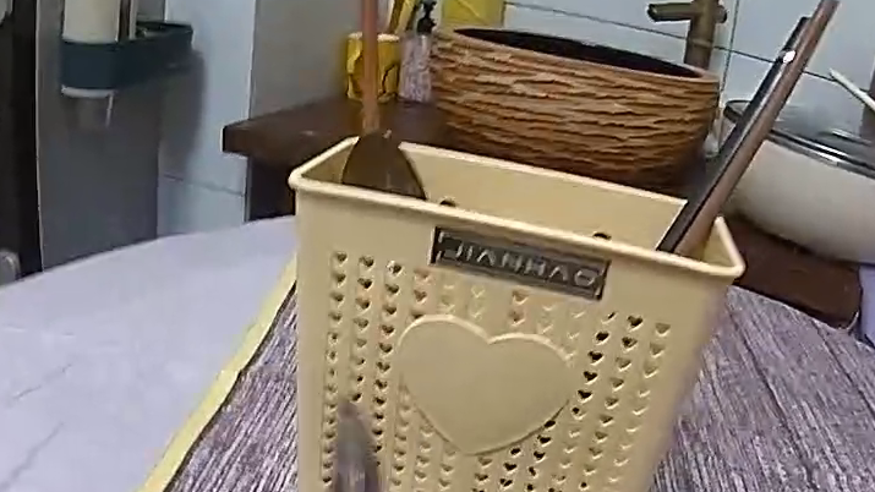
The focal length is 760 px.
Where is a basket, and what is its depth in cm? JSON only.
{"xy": [510, 327], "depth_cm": 22.9}
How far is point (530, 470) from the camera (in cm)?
25.2
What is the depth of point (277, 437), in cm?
36.9
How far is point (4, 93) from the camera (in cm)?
82.2
